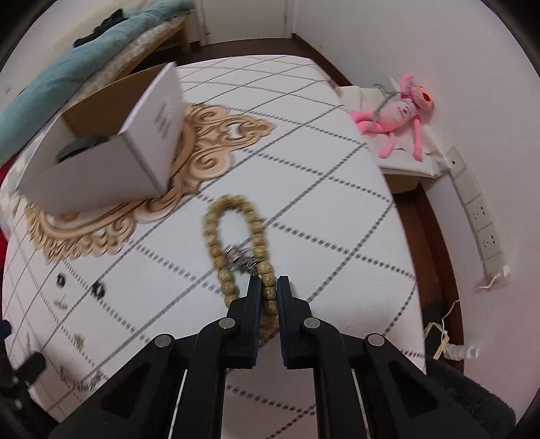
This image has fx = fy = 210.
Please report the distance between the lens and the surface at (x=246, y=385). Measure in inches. 4.0
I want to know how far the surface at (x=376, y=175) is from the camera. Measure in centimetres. 16.4
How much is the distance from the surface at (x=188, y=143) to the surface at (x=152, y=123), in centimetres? 5.9
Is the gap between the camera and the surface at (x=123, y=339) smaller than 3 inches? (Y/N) N.
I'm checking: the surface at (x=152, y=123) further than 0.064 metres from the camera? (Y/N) Y.
